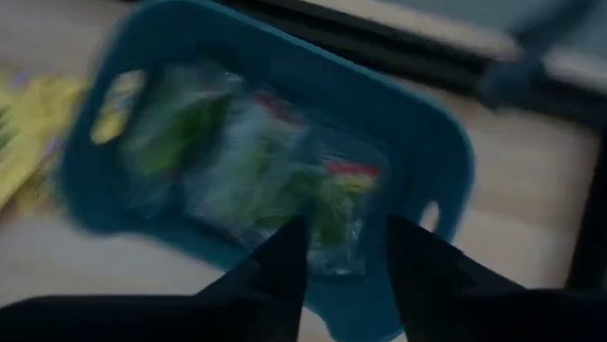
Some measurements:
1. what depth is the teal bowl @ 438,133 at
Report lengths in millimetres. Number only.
135
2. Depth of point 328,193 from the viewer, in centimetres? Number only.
15.6
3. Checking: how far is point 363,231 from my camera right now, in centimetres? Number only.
16.3
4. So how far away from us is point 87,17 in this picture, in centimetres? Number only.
18.6
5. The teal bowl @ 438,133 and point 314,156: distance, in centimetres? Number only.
5.7
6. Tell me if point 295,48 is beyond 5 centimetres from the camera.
yes
